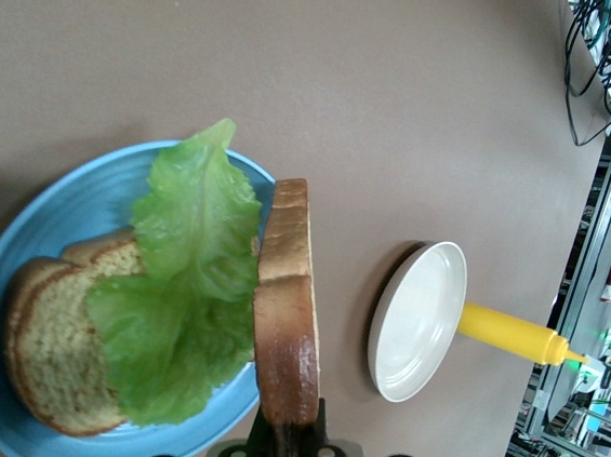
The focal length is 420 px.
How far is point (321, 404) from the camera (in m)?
0.15
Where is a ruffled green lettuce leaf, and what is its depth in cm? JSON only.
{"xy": [185, 293], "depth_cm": 23.1}
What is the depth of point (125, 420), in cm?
24.1
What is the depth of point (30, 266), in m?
0.19
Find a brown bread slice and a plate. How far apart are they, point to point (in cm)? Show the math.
Brown bread slice: at (62, 346), depth ≈ 20.4 cm
Plate: at (34, 443), depth ≈ 21.1 cm
Offset across the image ≈ 5.5 cm
Depth offset = 21.1 - 20.4 = 0.7 cm
Total distance = √(offset across the image² + depth offset²) = √(5.5² + 0.7²) = 5.5 cm
